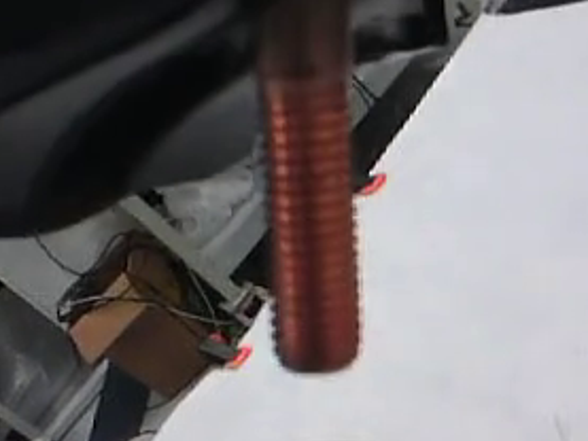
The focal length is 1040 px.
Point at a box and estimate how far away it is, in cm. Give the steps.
Position in the image: (132, 329)
Opposite edges: (99, 292), (202, 354)
Size in the image = sqrt((202 - 99)^2 + (354 - 292)^2) = 120 px
Real size: about 27.7 cm
Distance = focal length * real size / size in the image = 1040 * 27.7 / 120 = 240.1 cm
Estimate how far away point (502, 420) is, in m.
0.488
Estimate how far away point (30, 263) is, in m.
2.504
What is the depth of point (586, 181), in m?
0.569
